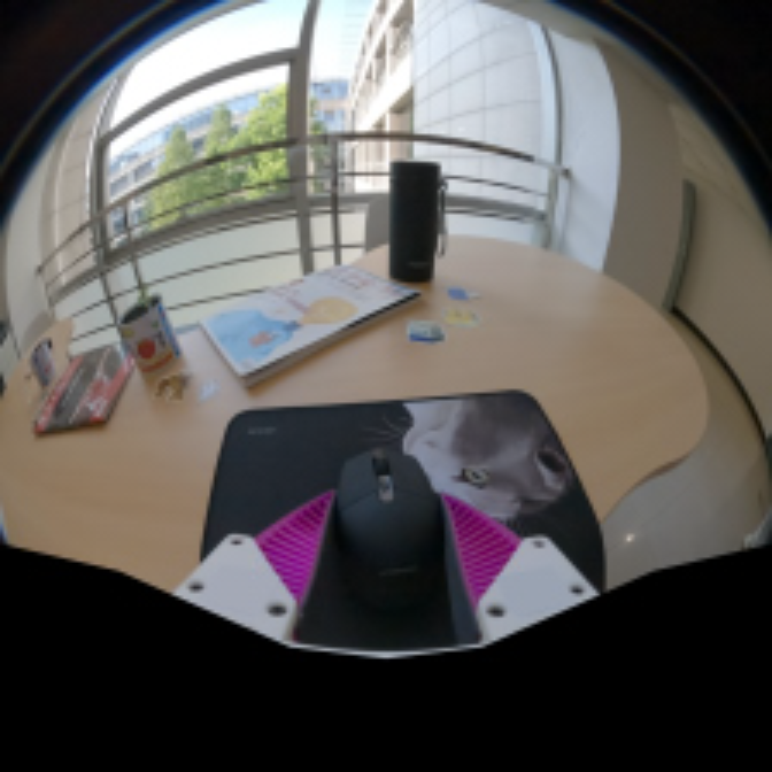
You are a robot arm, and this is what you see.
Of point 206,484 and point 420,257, point 420,257 is higher.
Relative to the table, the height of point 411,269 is one inch.
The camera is eight inches above the table.
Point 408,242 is three inches above the table.
